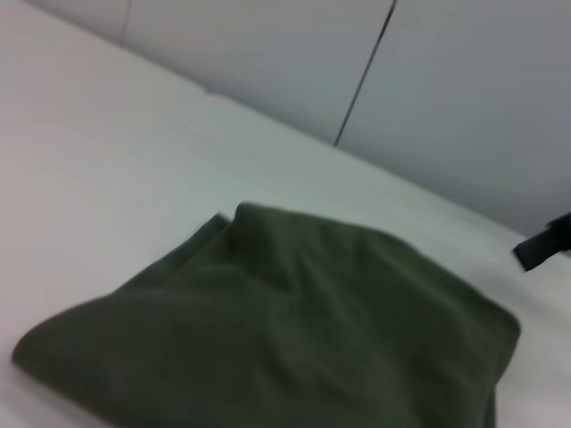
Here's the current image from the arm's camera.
Between the point at (460, 186) and the point at (190, 275), the one more in the foreground is the point at (190, 275).
Along the camera's viewing axis, the point at (340, 130) is 82.9 cm out.
Between the point at (375, 277) and the point at (375, 201), the more distant from the lens is the point at (375, 201).
The distance from the camera to the point at (316, 69) is 81.1 cm.
The point at (211, 389) sits 24.9 cm from the camera.
Straight-line distance, the point at (190, 275) to the point at (375, 201): 35.4 cm.
